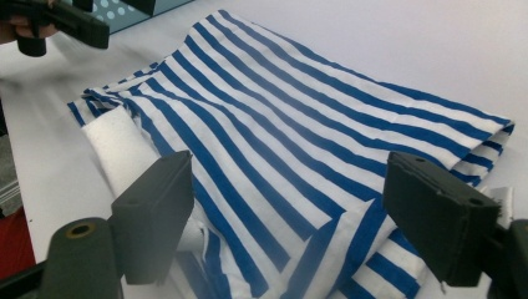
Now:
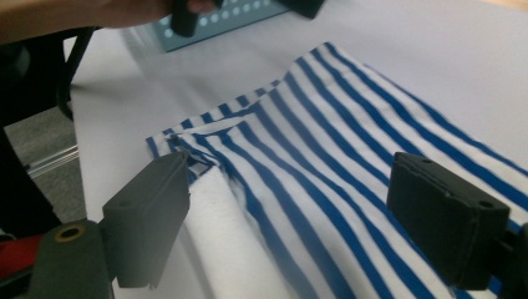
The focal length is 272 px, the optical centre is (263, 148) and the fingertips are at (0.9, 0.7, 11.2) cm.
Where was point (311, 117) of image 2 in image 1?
[207, 66]
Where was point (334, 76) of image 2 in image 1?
[225, 33]
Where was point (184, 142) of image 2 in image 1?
[98, 94]
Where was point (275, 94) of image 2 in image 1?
[178, 53]
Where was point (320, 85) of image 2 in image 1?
[214, 41]
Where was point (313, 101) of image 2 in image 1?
[208, 54]
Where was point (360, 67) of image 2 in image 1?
[248, 24]
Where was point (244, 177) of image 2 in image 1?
[145, 110]
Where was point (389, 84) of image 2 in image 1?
[269, 33]
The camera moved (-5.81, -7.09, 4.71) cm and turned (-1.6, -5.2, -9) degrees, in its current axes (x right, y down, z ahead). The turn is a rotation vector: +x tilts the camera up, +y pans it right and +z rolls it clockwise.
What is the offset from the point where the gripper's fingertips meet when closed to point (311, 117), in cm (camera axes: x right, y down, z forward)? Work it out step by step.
Match in image 1: (207, 66)
Lens distortion: small
Corrected for the turn = (207, 66) rotated by (1.6, 5.2, 9) degrees = (246, 53)
Parallax in x = 246 - 311 = -65 px
Pixels from centre = 246 - 263 = -17 px
Depth = (focal length * move right - pixels from centre * move ahead) / parallax = (272 * (-5.81) - (-17) * 4.71) / (-65) = (-1580.32 - (-80.07)) / (-65) = -1500.25 / (-65) = 23.1 cm
Right of the camera = (x - centre x) * depth / focal length = (311 - 263) * 23.1 / 272 = 4.1 cm
Down from the camera = (y - centre y) * depth / focal length = (117 - 148) * 23.1 / 272 = -2.6 cm
Offset = (right, down, depth) - fingertips = (4.1, -2.6, 23.1) - (0.9, 0.7, 11.2) = (3.2, -3.3, 11.9) cm
Between the fingers? no
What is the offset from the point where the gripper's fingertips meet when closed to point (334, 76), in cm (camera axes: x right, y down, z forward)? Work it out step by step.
Match in image 1: (225, 33)
Lens distortion: small
Corrected for the turn = (225, 33) rotated by (1.6, 5.2, 9) degrees = (269, 22)
Parallax in x = 269 - 334 = -65 px
Pixels from centre = 269 - 263 = 6 px
Depth = (focal length * move right - pixels from centre * move ahead) / parallax = (272 * (-5.81) - 6 * 4.71) / (-65) = (-1580.32 - 28.26) / (-65) = -1608.58 / (-65) = 24.7 cm
Right of the camera = (x - centre x) * depth / focal length = (334 - 263) * 24.7 / 272 = 6.4 cm
Down from the camera = (y - centre y) * depth / focal length = (76 - 148) * 24.7 / 272 = -6.5 cm
Offset = (right, down, depth) - fingertips = (6.4, -6.5, 24.7) - (0.9, 0.7, 11.2) = (5.5, -7.2, 13.5) cm
Between the fingers? no
